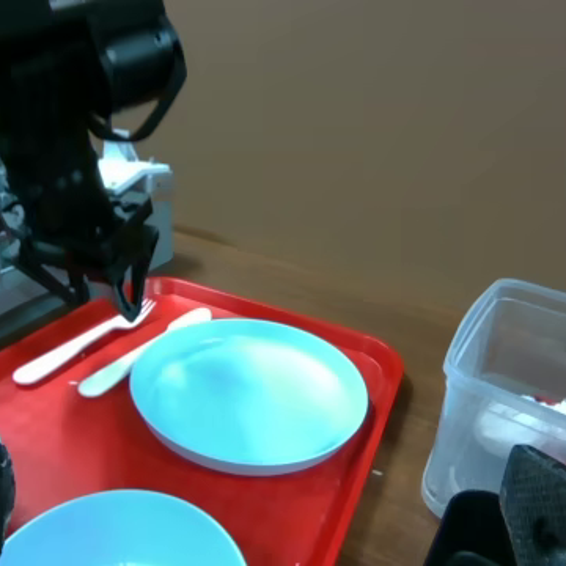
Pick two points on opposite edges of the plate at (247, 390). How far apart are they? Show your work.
Actual span ≈ 17.9 cm
Edge pixels: (132, 397), (367, 397)
Span in the image = 367 - 132 = 235 px
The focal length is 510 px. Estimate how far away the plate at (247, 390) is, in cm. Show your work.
Distance = focal length · actual span / span in the image = 510 · 17.9 / 235 = 38.8 cm
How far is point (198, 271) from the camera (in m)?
0.634
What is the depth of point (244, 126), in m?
0.650
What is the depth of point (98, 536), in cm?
25.3
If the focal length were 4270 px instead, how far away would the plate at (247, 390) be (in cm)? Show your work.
Distance = focal length · actual span / span in the image = 4270 · 17.9 / 235 = 325.2 cm
